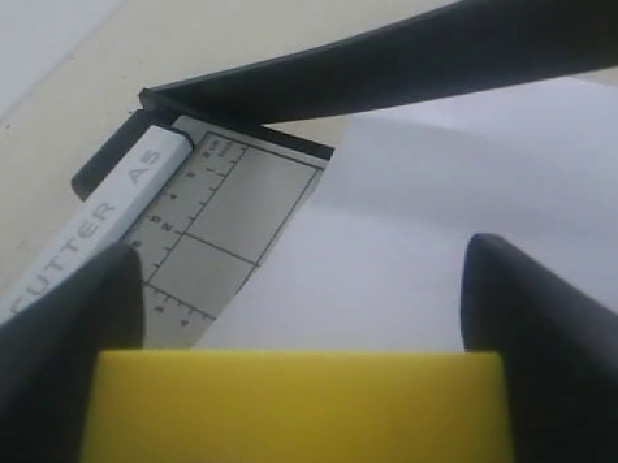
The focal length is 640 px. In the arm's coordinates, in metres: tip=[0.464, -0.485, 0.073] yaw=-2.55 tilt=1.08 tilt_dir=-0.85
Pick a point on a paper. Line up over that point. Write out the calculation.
Paper: at (514, 194)
Where the gripper would land: (383, 448)
Error right in the picture ≈ 0.052 m
Error up in the picture ≈ 0.071 m
Picture right, in the arm's axes = (cos(yaw), sin(yaw)) = (cos(-2.55), sin(-2.55)) = (-0.830, -0.558)
Picture up, in the arm's axes = (-sin(yaw), cos(yaw)) = (0.558, -0.830)
Move = error right × picture right + error up × picture up = 0.052 × (-0.830, -0.558) + 0.071 × (0.558, -0.830) = (-0.004, -0.088) m
Target = tip + move = (0.464, -0.485) + (-0.004, -0.088) = (0.460, -0.573) m
Distance to move = √((-0.004)² + (-0.088)²) = 0.088 m
Lined up already (within 0.02 m)? 0.088 ≥ 0.02, so no
